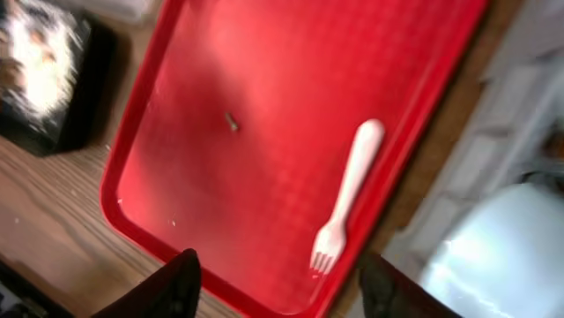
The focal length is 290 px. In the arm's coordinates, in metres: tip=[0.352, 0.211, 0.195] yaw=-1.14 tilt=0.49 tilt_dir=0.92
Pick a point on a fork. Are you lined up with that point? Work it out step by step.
Fork: at (348, 199)
Going straight down, the gripper lands at: (327, 193)
Gap right in the image ≈ 0.020 m
Gap up in the image ≈ -0.004 m
Image right, in the arm's axes = (cos(yaw), sin(yaw)) = (cos(-1.14), sin(-1.14)) = (0.418, -0.909)
Image up, in the arm's axes = (-sin(yaw), cos(yaw)) = (0.909, 0.418)
Move = gap right × image right + gap up × image up = 0.020 × (0.418, -0.909) + (-0.004) × (0.909, 0.418) = (0.005, -0.020) m
Target = tip + move = (0.352, 0.211) + (0.005, -0.020) = (0.357, 0.191) m
Length of the move = √(0.005² + (-0.020)²) = 0.021 m
Lined up (within 0.02 m)? 0.021 ≥ 0.02, so no
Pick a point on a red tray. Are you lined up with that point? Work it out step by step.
Red tray: at (221, 212)
Going straight down, the gripper lands at: (327, 193)
Gap right in the image ≈ -0.117 m
Gap up in the image ≈ -0.027 m
Image right, in the arm's axes = (cos(yaw), sin(yaw)) = (cos(-1.14), sin(-1.14)) = (0.418, -0.909)
Image up, in the arm's axes = (-sin(yaw), cos(yaw)) = (0.909, 0.418)
Move = gap right × image right + gap up × image up = -0.117 × (0.418, -0.909) + (-0.027) × (0.909, 0.418) = (-0.073, 0.095) m
Target = tip + move = (0.352, 0.211) + (-0.073, 0.095) = (0.279, 0.306) m
Length of the move = √((-0.073)² + 0.095²) = 0.120 m
Lined up (within 0.02 m)? 0.120 ≥ 0.02, so no
